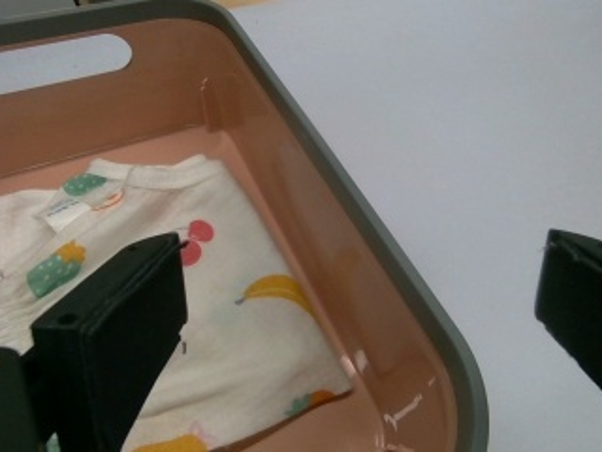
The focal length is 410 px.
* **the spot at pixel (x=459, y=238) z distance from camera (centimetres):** 25
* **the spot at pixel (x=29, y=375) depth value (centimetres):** 6
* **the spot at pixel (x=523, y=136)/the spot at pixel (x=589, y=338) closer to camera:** spot at pixel (x=589, y=338)
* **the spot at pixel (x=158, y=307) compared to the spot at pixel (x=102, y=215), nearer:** spot at pixel (x=158, y=307)
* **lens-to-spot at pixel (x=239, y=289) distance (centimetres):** 21
